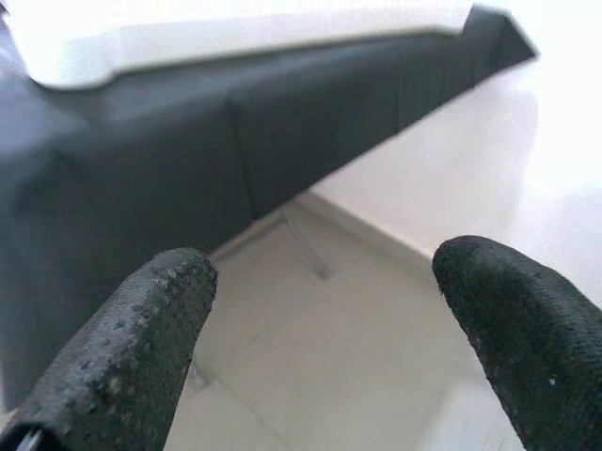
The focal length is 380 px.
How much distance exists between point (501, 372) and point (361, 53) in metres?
0.43

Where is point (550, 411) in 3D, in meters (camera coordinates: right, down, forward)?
(0.041, 0.031, 0.063)

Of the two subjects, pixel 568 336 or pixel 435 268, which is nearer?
pixel 568 336

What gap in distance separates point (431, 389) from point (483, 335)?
34.54 inches

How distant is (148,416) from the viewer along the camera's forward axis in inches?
2.50

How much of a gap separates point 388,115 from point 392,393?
2.043 ft

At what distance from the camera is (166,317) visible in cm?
7.1

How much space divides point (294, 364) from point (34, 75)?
739 millimetres

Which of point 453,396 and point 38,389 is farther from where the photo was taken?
point 453,396

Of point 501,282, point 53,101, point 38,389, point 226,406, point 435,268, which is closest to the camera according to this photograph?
point 38,389

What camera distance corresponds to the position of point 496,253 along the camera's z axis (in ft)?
0.27

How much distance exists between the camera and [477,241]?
0.09m

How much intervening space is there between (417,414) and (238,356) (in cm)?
40.7

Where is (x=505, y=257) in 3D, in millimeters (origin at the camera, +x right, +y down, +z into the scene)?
(42, 7, 81)

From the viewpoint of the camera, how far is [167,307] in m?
0.07

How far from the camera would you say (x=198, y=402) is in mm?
801

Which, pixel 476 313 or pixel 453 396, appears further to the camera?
pixel 453 396

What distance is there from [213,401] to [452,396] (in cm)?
52.2

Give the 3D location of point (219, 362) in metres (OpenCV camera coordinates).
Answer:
(-0.189, 0.307, 0.853)

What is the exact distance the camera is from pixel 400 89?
49.3 centimetres

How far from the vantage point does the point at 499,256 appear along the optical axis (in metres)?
0.08

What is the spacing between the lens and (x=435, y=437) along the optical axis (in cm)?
79.1

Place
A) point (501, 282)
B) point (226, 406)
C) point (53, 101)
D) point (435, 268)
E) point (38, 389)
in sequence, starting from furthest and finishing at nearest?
point (226, 406)
point (53, 101)
point (435, 268)
point (501, 282)
point (38, 389)
